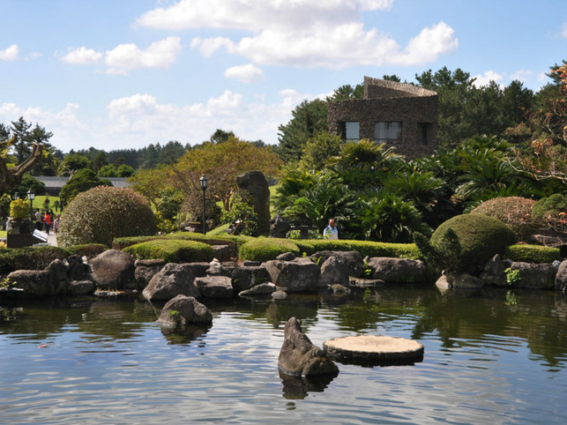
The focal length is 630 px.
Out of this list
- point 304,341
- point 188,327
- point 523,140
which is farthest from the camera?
point 523,140

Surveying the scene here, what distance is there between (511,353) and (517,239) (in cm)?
1090

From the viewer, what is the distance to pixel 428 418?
7157 mm

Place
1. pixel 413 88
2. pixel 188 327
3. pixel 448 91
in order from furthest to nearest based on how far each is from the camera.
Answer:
pixel 448 91 → pixel 413 88 → pixel 188 327

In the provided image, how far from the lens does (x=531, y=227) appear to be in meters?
21.4

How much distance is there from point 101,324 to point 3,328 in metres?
1.91

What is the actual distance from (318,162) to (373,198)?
15.5 meters

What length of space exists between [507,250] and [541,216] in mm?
2060

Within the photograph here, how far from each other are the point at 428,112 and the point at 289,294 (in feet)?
94.4

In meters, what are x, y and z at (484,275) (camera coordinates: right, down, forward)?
(6.29, 1.97, 19.67)

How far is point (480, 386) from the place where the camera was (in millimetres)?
8462

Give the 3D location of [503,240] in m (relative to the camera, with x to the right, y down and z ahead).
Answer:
(7.00, 0.89, 20.05)

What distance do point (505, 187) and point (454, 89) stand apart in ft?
178

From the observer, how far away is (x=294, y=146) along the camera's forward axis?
68.7 meters

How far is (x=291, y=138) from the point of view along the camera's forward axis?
68.6 m

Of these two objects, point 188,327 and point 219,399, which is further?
point 188,327

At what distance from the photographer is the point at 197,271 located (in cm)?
1771

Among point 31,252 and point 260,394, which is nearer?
point 260,394

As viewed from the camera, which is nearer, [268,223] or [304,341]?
[304,341]

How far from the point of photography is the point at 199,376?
28.8ft

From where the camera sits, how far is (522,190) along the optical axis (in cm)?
2494

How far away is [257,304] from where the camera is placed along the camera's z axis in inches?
621

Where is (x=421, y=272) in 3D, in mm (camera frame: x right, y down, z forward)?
(4439, 1921, 20274)
